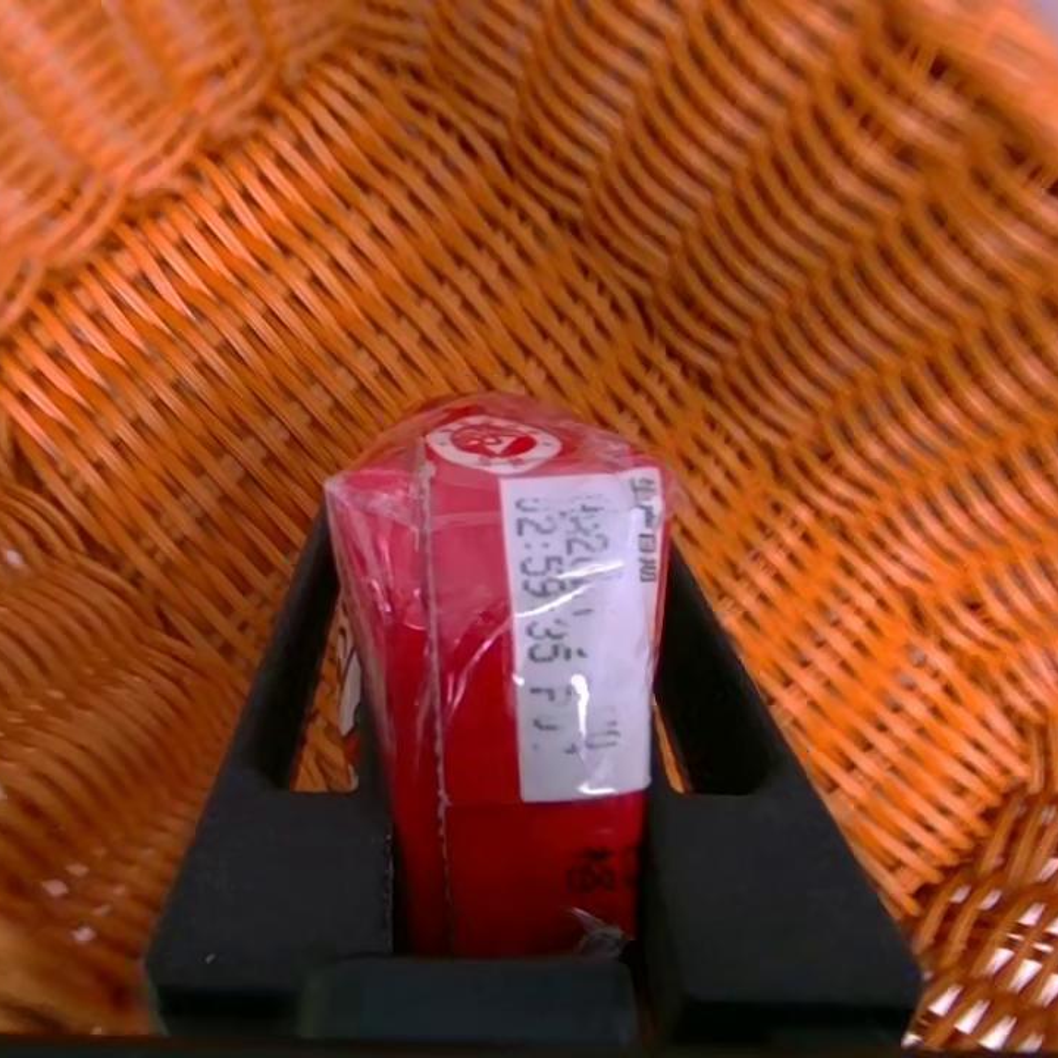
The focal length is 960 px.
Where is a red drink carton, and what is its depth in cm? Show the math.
Position in the image: (501, 660)
Endpoints: (369, 699), (657, 653)
Span in the image = √((657 - 369)² + (699 - 653)²) = 292 px
Actual span ≈ 2.2 cm
Distance from the camera = focal length · actual span / span in the image = 960 · 2.2 / 292 = 7.2 cm
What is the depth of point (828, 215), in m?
0.174
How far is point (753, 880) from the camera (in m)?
0.068
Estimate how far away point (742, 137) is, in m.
0.175
